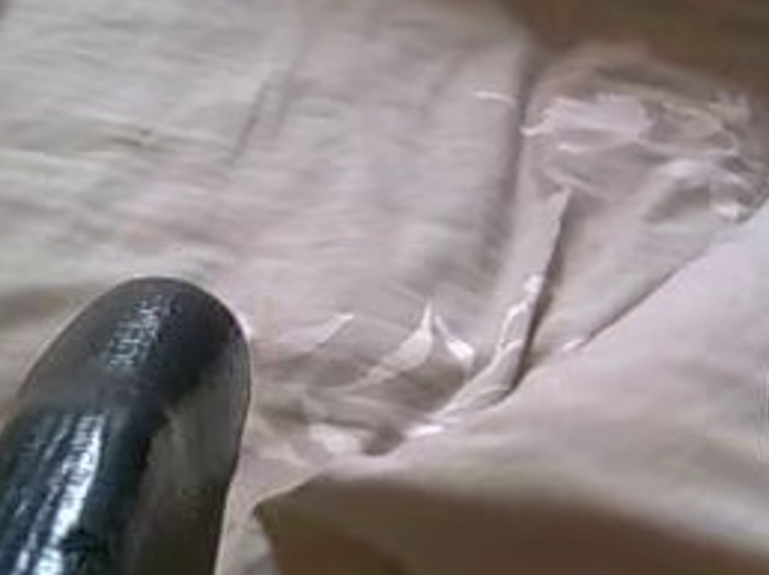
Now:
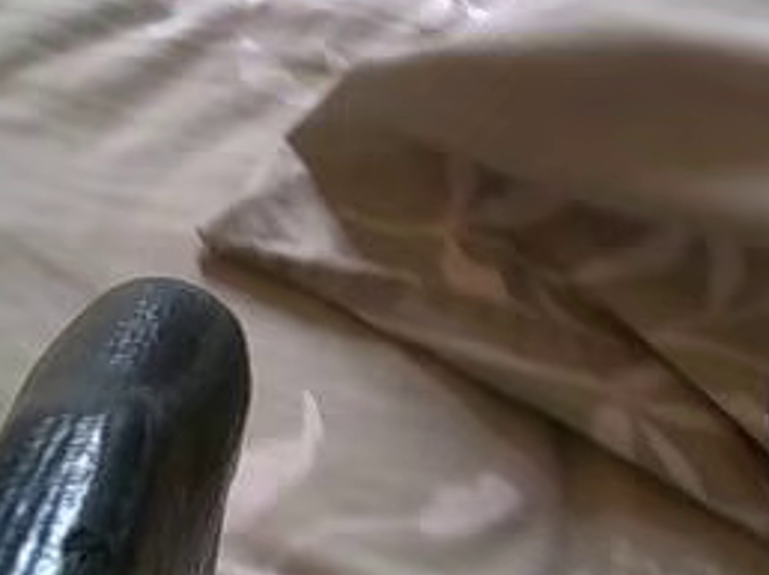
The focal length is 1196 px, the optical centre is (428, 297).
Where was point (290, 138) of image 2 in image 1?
[258, 513]
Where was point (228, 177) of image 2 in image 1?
hidden
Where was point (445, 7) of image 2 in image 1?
[425, 344]
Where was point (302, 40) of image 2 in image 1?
[282, 386]
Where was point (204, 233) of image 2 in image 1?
out of view
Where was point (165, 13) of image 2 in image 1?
hidden
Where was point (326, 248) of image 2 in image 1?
out of view
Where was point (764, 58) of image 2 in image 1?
[695, 535]
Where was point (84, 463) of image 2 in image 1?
on the gripper
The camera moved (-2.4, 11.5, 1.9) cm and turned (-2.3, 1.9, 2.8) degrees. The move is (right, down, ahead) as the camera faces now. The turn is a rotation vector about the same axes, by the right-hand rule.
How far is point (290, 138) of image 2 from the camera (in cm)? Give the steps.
In image 1: (258, 513)
Lens distortion: small
With the camera's turn undone = (258, 513) rotated by (2.3, -1.9, -2.8) degrees = (228, 474)
Shift in y = 474 - 138 = 336 px
Pixels from centre = 474 - 297 = 177 px
Depth = (focal length · move down - pixels from centre · move ahead) / shift = (1196 · 11.5 - 177 · 1.9) / 336 = (13754 - 336.3) / 336 = 13417.7 / 336 = 39.9 cm
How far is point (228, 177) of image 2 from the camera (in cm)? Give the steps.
In image 1: hidden, so can't triangulate
Depth by eye ≈ 40.3 cm
